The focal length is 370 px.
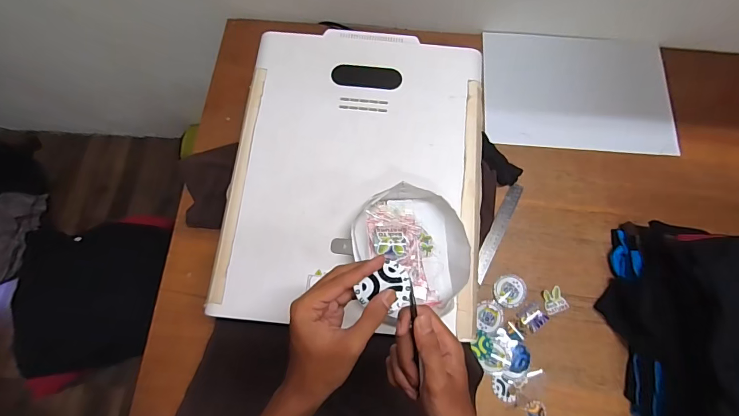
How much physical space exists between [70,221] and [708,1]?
2.25 m

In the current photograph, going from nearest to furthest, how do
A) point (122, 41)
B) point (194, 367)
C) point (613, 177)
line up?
point (194, 367) → point (613, 177) → point (122, 41)

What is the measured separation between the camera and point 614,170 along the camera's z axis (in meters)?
0.80

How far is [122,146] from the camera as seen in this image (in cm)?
170.8

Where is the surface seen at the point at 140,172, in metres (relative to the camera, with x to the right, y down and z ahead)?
(-1.030, -0.161, 1.679)

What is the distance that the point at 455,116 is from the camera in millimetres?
633

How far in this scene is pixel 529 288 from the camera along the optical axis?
2.369 feet

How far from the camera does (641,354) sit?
66.3 centimetres

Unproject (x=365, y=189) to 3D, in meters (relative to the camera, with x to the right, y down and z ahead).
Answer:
(-0.007, -0.029, 0.605)

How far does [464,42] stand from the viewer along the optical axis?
0.90 m

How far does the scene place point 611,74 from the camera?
2.799ft

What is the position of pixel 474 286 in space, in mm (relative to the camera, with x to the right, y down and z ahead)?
(161, 120, 574)

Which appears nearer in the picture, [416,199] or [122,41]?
[416,199]

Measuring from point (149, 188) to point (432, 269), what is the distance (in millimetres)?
1542

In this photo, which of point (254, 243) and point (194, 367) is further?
point (194, 367)

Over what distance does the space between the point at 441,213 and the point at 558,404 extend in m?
0.42

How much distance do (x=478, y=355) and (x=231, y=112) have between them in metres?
0.71

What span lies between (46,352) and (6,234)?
909 mm

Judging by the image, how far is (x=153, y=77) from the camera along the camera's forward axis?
166.6 cm

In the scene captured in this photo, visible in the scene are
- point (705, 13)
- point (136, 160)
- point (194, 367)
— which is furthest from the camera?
point (136, 160)

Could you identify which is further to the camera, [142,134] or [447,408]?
[142,134]

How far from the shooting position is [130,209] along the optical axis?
1.64 metres

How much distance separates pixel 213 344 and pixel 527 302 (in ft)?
1.89
